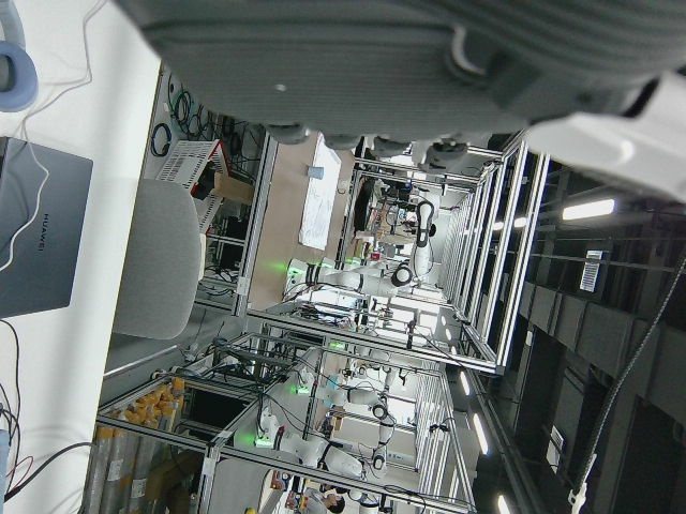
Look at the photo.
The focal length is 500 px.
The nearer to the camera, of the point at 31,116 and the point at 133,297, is the point at 31,116.
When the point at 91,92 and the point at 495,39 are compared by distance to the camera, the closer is the point at 495,39.
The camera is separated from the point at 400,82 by 10.1 centimeters.
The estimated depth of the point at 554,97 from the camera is 9.0 centimeters.
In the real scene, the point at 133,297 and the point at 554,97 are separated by 120.0 centimeters, point to point.
